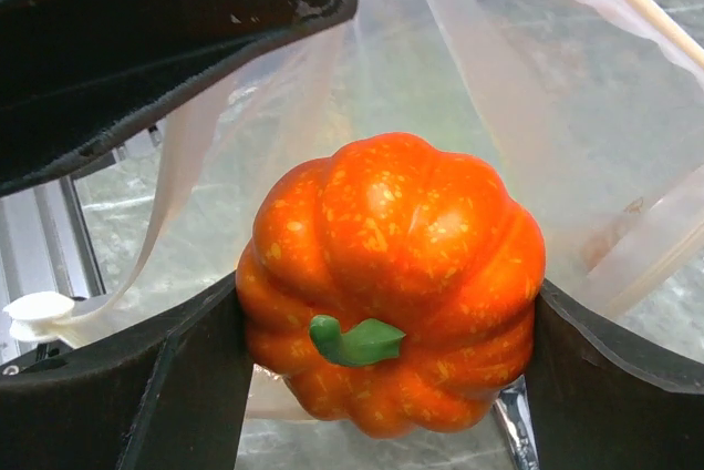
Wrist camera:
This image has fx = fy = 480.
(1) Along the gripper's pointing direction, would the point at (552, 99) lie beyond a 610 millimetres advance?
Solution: no
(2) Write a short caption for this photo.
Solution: Gripper holding a toy pumpkin
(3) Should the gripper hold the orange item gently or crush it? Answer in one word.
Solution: Gently
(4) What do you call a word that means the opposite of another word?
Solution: An antonym
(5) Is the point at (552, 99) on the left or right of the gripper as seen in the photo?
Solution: right
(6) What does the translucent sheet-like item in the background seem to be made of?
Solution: It seems to be made of thin, flexible plastic.
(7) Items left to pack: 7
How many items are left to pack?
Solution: There are 7 items left to pack.
